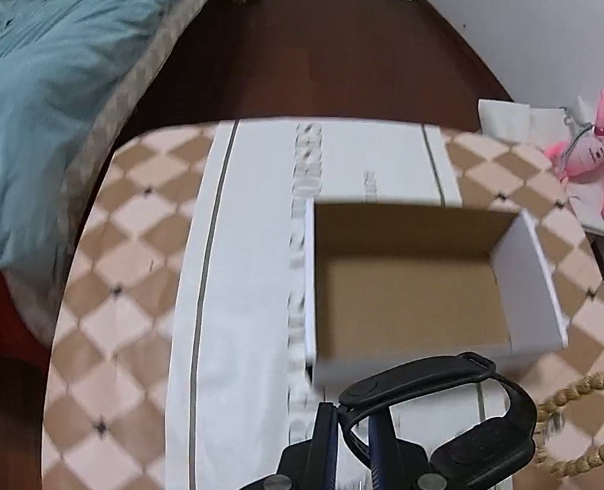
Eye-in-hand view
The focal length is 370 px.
Based on this photo, what's the distance between the black wristband at [437, 383] and the white cloth strip at [240, 294]? (Unit: centimetres)
About 20.8 centimetres apart.
Based on this photo, what's the distance between the checkered tablecloth at [121, 282] and the open cardboard box at [407, 294]? (Unit: centimetres)
About 25.7 centimetres apart.
Based on this photo, what's the distance between the spot at [136, 383] and the spot at [336, 256]? (Unit: centimetres)
About 20.0 centimetres apart.
Based on this photo, what's the distance between the spot at [327, 442] and the spot at [137, 55]? (Unit: centimetres)
About 69.4 centimetres apart.
Based on this photo, what's the distance between the spot at [382, 245] and the spot at [450, 47]? (Unit: centimetres)
About 172.8 centimetres apart.
What's the camera's distance to the open cardboard box at [407, 294]? (Unit: centimetres)
Somewhere near 29.5 centimetres.
